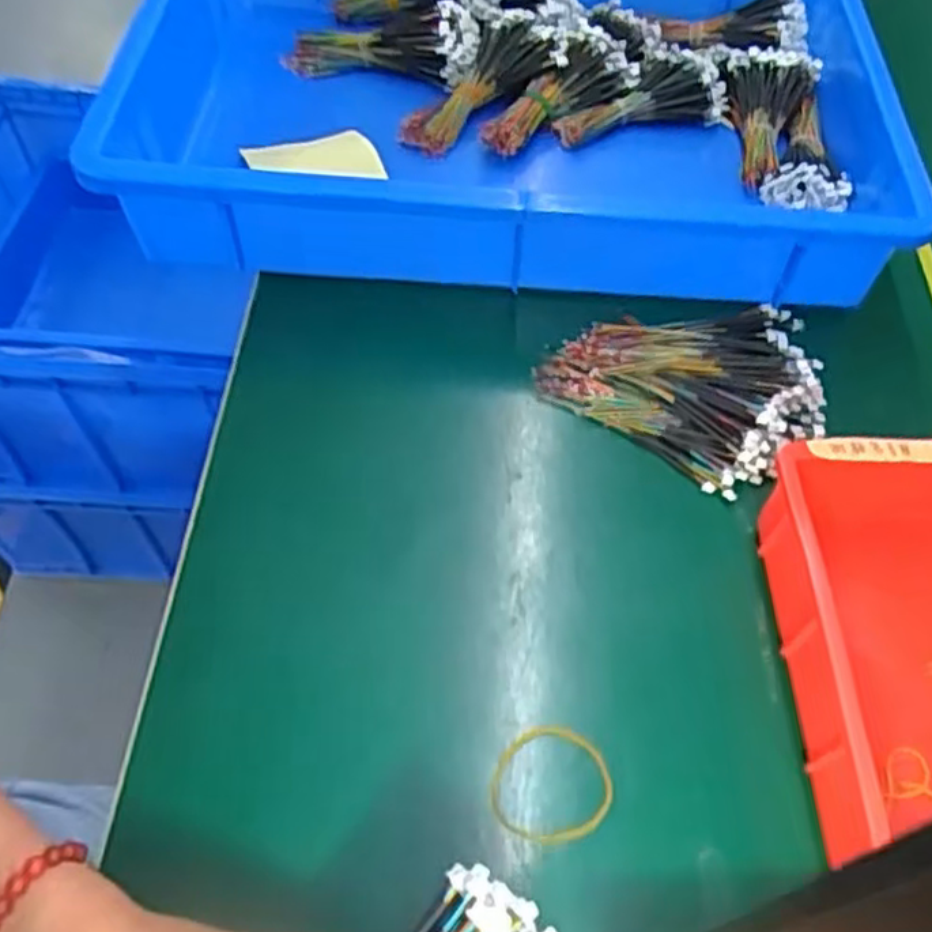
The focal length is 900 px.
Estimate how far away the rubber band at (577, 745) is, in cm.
35.5
